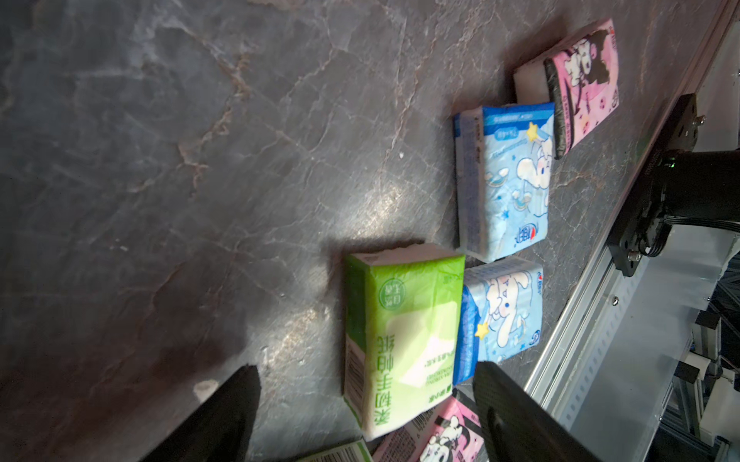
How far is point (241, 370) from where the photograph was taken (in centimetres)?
8.7

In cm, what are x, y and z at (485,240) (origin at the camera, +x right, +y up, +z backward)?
(6.1, -0.5, -13.9)

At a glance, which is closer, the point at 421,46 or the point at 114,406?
the point at 114,406

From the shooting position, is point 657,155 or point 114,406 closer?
point 114,406

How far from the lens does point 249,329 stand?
107 millimetres

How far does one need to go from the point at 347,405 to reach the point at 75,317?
0.363 feet

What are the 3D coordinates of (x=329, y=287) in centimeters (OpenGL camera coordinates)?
(-1.9, -2.5, -12.2)

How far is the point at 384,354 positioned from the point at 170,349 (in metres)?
0.080

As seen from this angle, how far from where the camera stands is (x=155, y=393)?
0.309 feet

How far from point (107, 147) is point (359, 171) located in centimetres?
8.5

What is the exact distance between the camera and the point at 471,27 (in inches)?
5.42

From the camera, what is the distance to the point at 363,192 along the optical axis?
123mm

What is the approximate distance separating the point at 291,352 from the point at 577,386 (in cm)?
32.9

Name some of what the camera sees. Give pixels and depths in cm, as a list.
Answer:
- green packet (404, 341): 11.2 cm
- blue packet (500, 316): 14.5 cm

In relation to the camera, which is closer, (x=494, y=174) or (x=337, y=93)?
(x=337, y=93)

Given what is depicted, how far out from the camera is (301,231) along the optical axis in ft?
0.364

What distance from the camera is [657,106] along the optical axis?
27.6 cm

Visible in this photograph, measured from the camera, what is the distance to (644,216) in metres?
0.275
